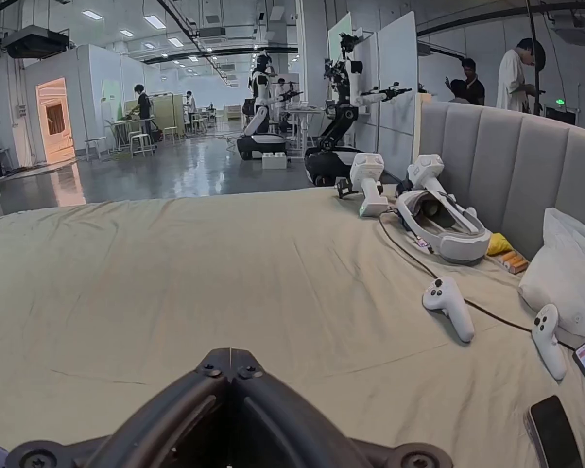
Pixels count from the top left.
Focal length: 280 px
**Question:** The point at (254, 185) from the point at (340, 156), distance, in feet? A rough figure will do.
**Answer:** 3 feet

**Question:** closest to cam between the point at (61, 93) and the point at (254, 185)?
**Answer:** The point at (254, 185)

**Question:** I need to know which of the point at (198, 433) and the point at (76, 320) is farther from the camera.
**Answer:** The point at (76, 320)

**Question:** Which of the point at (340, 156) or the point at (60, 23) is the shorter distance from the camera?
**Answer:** The point at (340, 156)

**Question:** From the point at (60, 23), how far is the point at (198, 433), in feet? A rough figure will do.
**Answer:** 27 feet

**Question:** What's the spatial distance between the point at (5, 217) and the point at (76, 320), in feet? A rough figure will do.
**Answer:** 3 feet

